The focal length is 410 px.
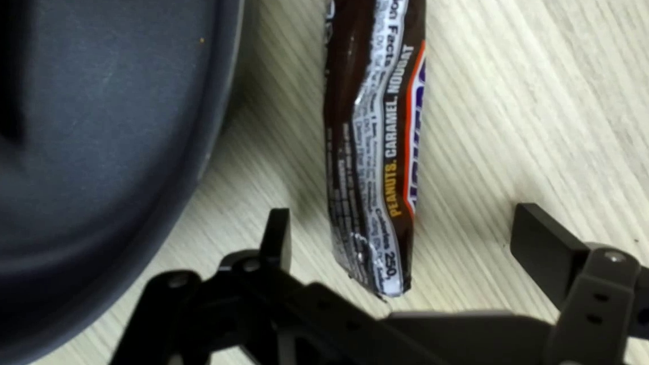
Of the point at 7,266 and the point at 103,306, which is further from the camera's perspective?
the point at 7,266

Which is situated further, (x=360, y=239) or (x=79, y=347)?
(x=79, y=347)

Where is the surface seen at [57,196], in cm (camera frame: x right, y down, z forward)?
(-11.3, 0.6, 17.6)

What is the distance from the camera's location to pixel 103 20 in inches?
6.19

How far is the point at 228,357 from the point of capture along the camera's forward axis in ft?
0.641

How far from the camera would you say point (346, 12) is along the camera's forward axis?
0.133 metres

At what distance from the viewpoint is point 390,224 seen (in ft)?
0.472

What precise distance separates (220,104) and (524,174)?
0.390 feet

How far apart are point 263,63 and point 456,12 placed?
7.3 centimetres

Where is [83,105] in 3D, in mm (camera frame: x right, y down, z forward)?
(-97, -31, 166)

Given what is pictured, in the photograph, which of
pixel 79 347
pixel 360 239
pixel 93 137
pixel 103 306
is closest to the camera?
pixel 103 306

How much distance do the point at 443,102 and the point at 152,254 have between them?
0.370 ft

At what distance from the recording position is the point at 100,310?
122 millimetres

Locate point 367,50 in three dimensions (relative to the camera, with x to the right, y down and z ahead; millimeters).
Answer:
(13, -41, 128)

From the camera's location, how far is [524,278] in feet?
0.562

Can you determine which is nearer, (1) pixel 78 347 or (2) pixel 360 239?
(2) pixel 360 239

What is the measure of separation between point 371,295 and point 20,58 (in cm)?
17.3

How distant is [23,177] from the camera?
0.177 metres

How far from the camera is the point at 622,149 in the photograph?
0.506 ft

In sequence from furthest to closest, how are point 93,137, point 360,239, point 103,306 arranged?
point 93,137 → point 360,239 → point 103,306

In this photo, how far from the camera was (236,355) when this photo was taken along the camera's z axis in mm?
194

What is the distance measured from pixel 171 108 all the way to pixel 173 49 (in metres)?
0.022

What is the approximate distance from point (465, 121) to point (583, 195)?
54 millimetres
